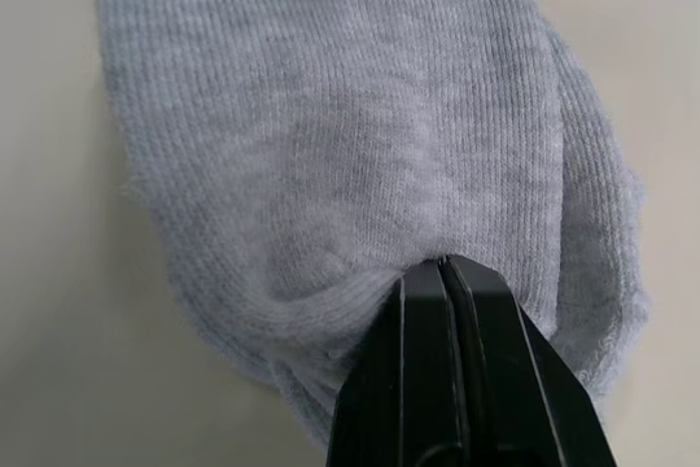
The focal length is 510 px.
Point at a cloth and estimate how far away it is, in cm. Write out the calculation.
Pixel: (350, 108)
Endpoints: (142, 201), (610, 129)
Size in the image = √((610 - 142)² + (201 - 129)²) = 474 px
Actual size ≈ 9.1 cm
Depth = focal length · actual size / size in the image = 510 · 9.1 / 474 = 9.8 cm
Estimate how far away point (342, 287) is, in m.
0.079
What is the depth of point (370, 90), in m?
0.101
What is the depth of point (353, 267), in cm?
8.2
